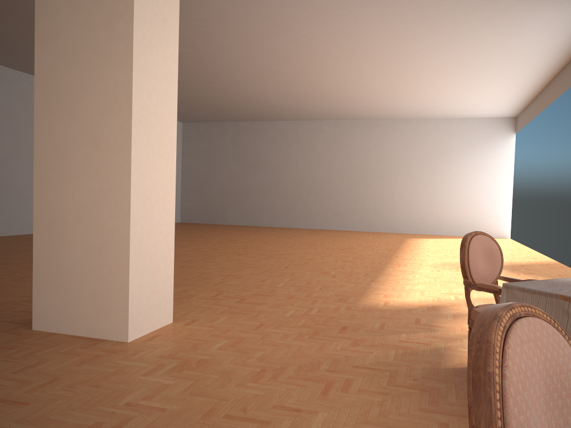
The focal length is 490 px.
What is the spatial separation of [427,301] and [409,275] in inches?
79.4

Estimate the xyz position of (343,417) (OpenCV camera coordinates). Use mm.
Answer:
(300, 1019, 2547)

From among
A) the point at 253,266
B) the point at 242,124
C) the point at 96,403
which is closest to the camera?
the point at 96,403

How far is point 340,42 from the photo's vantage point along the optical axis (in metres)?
9.04

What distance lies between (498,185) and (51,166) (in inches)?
608

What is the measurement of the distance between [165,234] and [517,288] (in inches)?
107

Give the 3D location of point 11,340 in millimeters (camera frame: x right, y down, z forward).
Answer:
(-2028, 896, 3667)

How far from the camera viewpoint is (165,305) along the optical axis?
13.8 ft

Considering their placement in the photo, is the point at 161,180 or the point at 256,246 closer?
the point at 161,180

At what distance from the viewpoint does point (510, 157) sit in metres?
16.3

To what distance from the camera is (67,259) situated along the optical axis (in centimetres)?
385

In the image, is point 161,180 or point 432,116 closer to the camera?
point 161,180

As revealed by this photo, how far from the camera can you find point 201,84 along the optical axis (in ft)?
42.2

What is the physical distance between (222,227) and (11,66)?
8409mm

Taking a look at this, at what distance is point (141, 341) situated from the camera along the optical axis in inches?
148

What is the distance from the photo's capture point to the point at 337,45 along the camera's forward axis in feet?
30.3

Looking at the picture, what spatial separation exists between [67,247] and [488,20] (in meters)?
7.11

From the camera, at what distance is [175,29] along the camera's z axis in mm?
4172

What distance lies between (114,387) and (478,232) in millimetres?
2573

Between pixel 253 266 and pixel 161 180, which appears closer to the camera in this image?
pixel 161 180

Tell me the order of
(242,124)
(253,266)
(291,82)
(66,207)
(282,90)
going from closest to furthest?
(66,207) → (253,266) → (291,82) → (282,90) → (242,124)

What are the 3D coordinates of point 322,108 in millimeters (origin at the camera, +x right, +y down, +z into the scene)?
(1179, -3550, 15717)

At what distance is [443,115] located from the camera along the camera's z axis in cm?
1625
